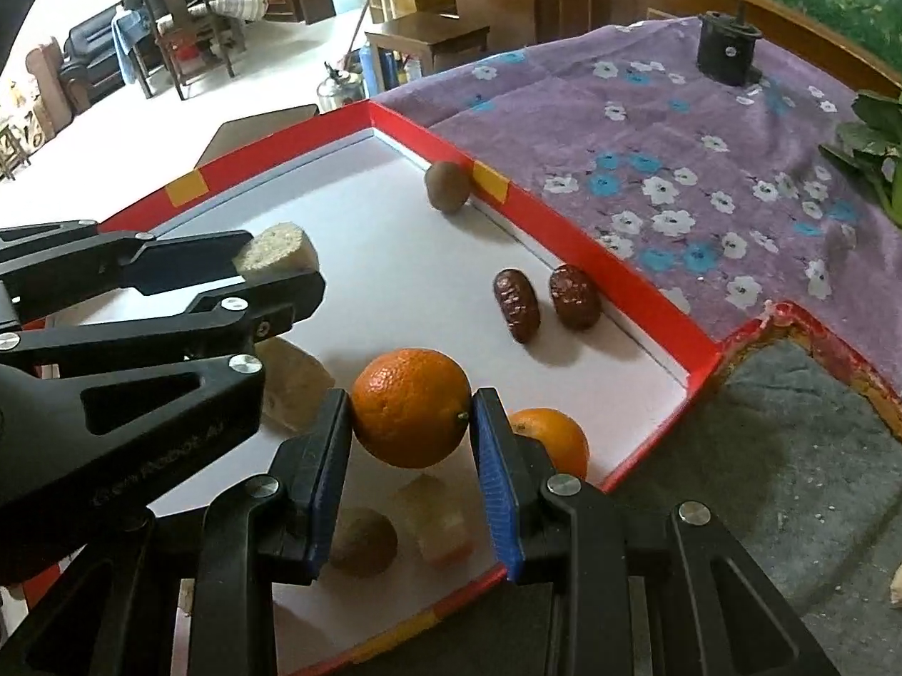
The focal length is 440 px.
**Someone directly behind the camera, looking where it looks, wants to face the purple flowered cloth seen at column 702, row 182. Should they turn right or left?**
right

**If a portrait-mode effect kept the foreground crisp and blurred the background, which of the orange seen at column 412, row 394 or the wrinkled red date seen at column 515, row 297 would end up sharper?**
the orange

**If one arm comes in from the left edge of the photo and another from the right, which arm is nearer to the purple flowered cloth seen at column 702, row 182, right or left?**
right

